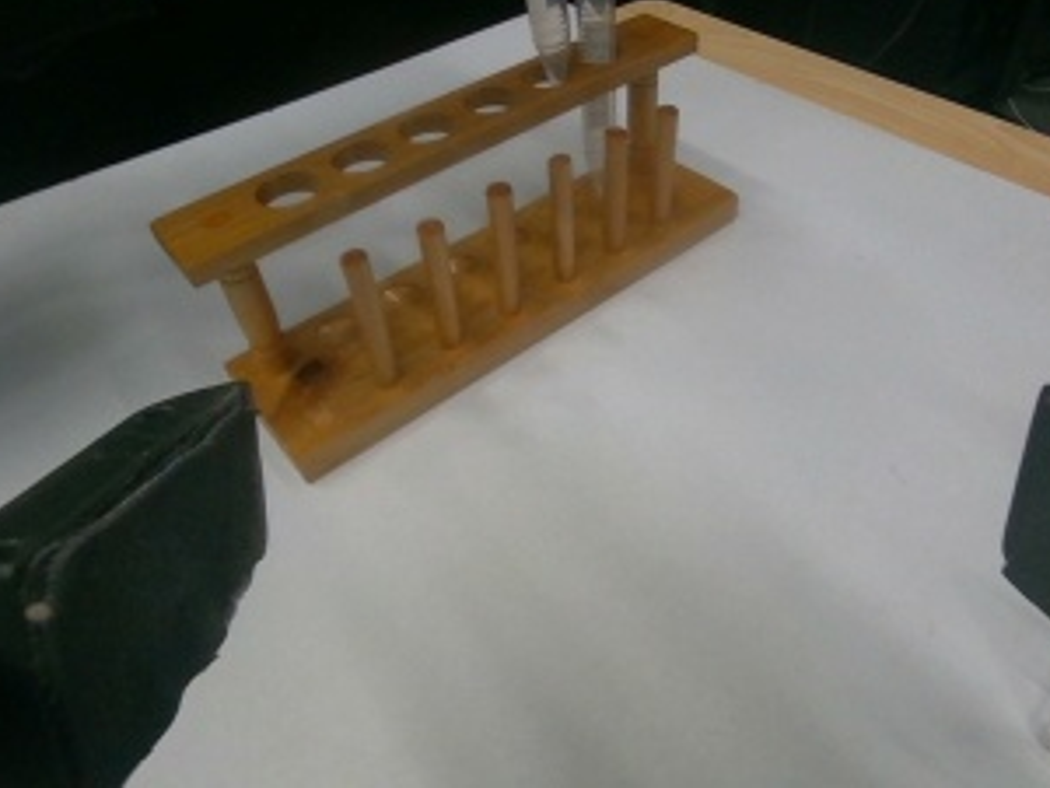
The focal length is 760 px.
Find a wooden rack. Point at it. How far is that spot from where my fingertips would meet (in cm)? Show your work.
Where the fingertips would meet: at (615, 411), depth ~ 11.2 cm
Wooden rack: at (348, 372), depth ~ 30.1 cm
Ahead = object depth - fingertip depth = 30.1 - 11.2 = 18.9 cm
Right of the fingertips ~ -9.1 cm
Down from the fingertips ~ -0.4 cm
Distance = sqrt(ahead**2 + right**2 + down**2) = sqrt(18.9**2 + (-9.1)**2 + (-0.4)**2) = 21.0 cm
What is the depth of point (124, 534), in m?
0.063
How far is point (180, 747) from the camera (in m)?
0.217
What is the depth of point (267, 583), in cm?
25.3
